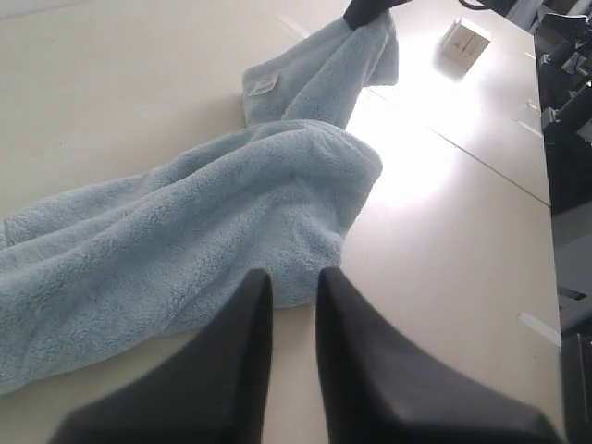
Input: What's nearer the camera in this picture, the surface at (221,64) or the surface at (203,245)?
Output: the surface at (203,245)
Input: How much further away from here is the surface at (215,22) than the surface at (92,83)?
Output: 21.8 centimeters
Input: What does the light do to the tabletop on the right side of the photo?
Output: It makes a bright, whitish glare on the surface.
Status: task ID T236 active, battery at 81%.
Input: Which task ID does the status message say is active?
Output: Task ID T236
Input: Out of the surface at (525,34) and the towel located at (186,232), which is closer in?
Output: the towel located at (186,232)
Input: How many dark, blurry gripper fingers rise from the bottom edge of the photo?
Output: Two
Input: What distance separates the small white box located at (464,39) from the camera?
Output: 104.1 centimeters
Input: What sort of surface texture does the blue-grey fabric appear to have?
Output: It looks soft and slightly fuzzy.
